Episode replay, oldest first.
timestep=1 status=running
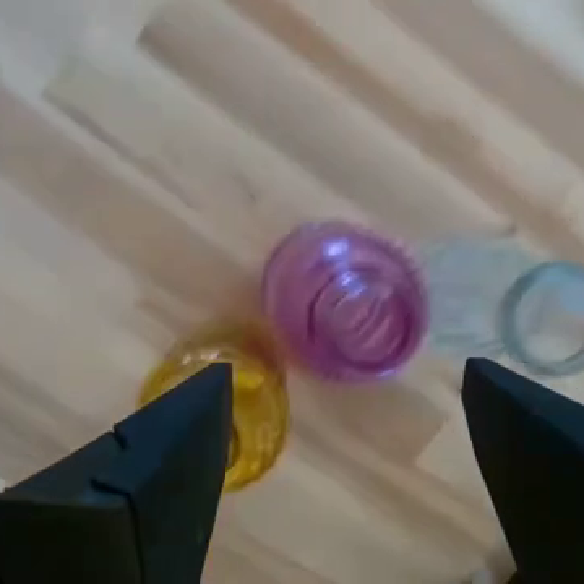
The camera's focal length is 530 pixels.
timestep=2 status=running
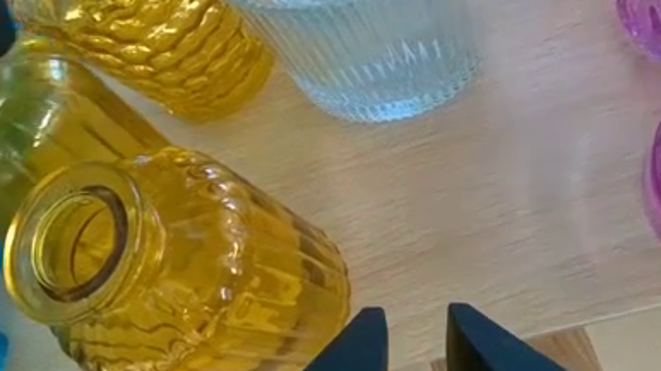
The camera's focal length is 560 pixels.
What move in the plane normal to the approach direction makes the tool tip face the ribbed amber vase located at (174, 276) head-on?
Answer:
Left 0.050 metres / up 0.006 metres.
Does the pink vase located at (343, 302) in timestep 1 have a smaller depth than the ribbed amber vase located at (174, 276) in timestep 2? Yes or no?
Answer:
No.
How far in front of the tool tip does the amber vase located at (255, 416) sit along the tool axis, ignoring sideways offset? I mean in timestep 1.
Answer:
0.075 metres.
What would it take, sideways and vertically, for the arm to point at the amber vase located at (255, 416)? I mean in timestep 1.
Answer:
Left 0.027 metres / down 0.058 metres.
